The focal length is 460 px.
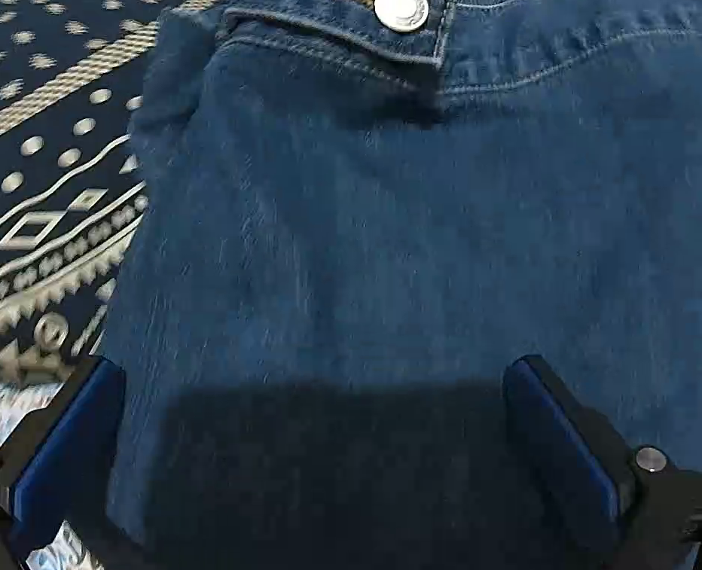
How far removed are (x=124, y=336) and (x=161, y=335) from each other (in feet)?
0.039

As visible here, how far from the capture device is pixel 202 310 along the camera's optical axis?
0.121 m

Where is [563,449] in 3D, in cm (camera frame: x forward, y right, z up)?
(8.2, 4.3, -3.4)

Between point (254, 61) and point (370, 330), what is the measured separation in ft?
0.283

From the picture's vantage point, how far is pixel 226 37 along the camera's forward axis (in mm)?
127

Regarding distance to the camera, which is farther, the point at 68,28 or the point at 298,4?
the point at 68,28

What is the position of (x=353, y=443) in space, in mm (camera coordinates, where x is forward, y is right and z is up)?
(113, 1, -41)

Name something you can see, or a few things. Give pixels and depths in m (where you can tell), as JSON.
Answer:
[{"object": "denim garment", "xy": [501, 212]}, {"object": "navy patterned cloth", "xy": [41, 167], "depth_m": 0.155}]

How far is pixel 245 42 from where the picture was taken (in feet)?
0.408

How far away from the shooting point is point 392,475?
111 mm

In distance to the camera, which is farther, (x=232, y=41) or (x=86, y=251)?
(x=86, y=251)

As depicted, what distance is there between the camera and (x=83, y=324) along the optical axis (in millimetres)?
147

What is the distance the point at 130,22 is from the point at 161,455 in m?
0.208

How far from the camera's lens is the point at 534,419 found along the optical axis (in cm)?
9.7

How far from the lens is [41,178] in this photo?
153 mm

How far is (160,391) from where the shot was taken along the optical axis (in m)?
0.115

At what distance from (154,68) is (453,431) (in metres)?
0.139
